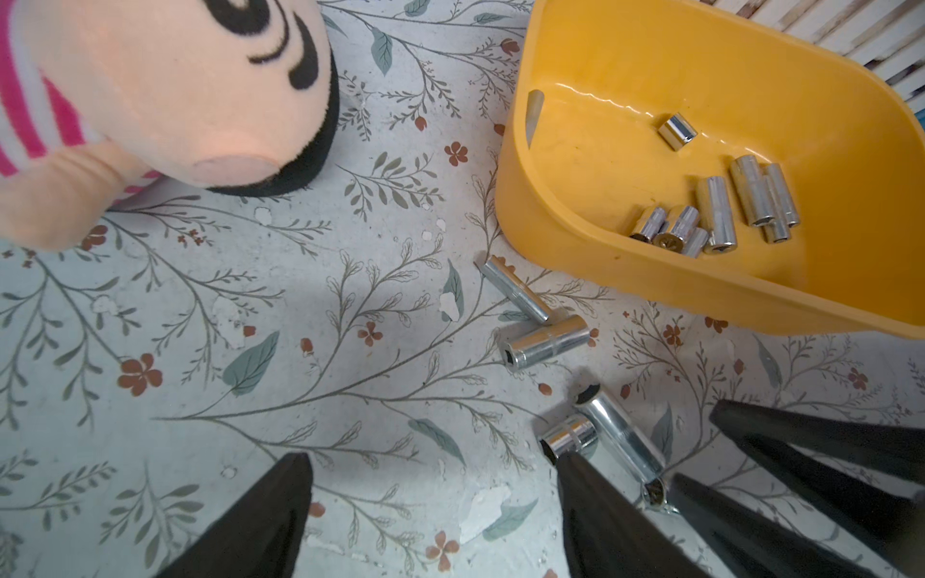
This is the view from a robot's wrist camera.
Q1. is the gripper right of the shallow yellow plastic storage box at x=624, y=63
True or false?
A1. False

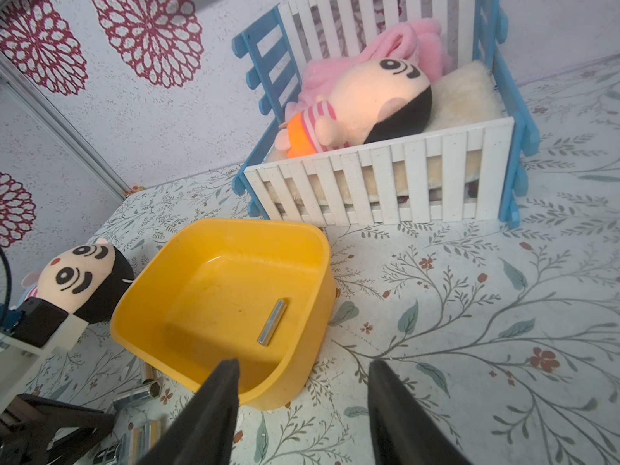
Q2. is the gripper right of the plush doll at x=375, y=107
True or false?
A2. False

